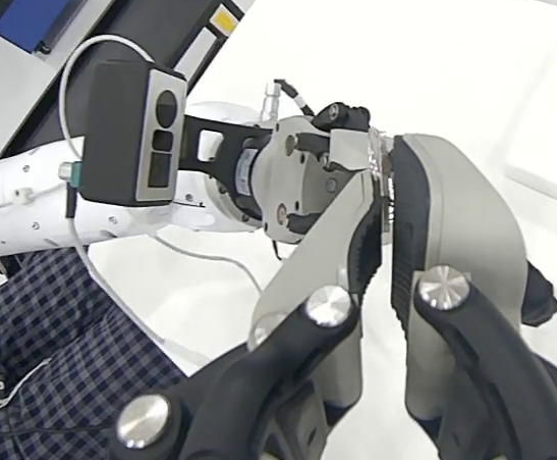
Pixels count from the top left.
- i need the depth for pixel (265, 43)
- About 73.2 centimetres.
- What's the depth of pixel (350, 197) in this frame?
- Maybe 11.9 centimetres.
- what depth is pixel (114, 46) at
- 131.9 centimetres from the camera.
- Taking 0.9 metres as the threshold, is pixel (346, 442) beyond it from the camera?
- No
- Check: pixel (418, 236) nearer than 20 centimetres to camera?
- Yes
